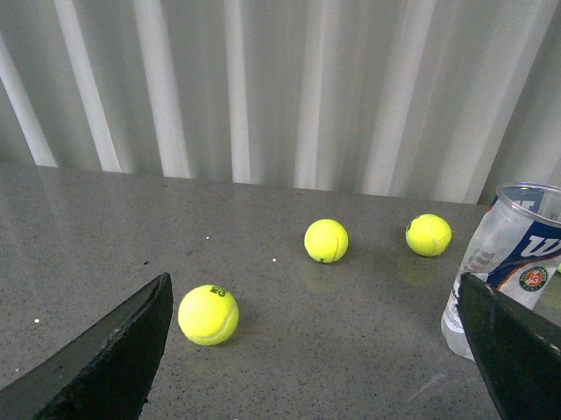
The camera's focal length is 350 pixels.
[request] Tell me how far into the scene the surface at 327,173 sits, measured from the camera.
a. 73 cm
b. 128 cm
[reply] a
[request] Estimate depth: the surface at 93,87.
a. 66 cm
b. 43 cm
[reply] a
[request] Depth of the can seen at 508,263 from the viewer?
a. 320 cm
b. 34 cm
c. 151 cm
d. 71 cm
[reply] b
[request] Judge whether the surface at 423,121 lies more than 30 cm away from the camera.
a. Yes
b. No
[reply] a
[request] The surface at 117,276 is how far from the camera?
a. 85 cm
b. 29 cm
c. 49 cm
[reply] c
